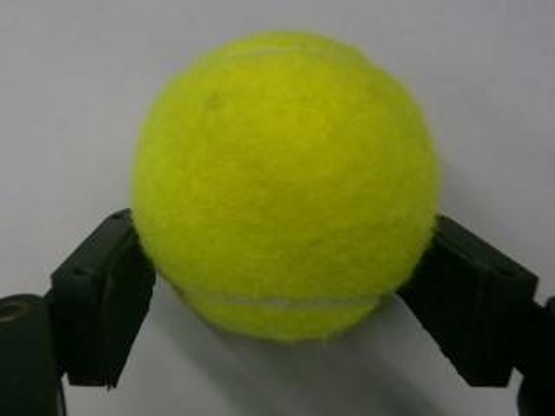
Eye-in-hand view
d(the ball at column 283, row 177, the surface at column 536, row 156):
10.7 centimetres.
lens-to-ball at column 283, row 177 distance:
5.6 centimetres.
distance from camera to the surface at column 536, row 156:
12.6 centimetres.
